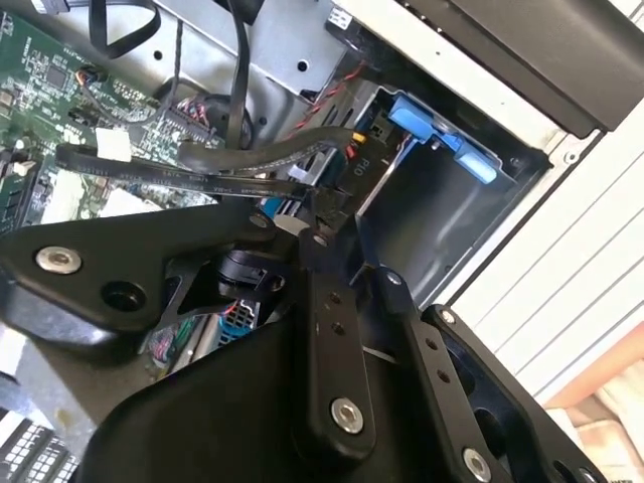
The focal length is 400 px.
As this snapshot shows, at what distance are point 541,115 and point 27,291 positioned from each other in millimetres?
148

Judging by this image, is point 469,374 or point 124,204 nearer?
point 469,374

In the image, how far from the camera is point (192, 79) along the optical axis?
275mm

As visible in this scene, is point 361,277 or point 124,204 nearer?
point 361,277

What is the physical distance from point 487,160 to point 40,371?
14.8cm

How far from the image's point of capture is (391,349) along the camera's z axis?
96 mm

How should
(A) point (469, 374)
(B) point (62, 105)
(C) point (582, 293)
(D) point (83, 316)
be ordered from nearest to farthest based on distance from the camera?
(D) point (83, 316), (A) point (469, 374), (B) point (62, 105), (C) point (582, 293)

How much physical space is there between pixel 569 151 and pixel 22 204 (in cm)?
34.7

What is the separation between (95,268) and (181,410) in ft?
0.10

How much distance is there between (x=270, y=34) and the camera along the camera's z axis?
0.18 m

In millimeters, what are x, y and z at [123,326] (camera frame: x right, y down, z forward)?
(-31, 14, 63)

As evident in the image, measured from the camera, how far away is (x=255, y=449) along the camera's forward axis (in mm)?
60

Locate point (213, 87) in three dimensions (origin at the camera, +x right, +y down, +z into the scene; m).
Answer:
(-0.075, -0.108, 0.277)

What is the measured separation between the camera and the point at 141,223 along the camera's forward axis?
8.5 cm

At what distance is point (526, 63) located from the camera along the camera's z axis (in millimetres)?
125

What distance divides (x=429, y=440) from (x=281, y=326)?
3.7 centimetres

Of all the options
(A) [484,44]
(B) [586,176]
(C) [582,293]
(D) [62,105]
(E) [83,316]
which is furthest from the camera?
(C) [582,293]

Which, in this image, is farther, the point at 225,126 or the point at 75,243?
the point at 225,126

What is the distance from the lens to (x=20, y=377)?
6.6 centimetres

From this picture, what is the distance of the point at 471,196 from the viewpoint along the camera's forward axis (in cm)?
19.0

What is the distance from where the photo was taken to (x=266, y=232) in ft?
0.35

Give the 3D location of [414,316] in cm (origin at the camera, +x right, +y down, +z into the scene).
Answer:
(2.4, 2.0, 10.4)

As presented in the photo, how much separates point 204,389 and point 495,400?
69 mm
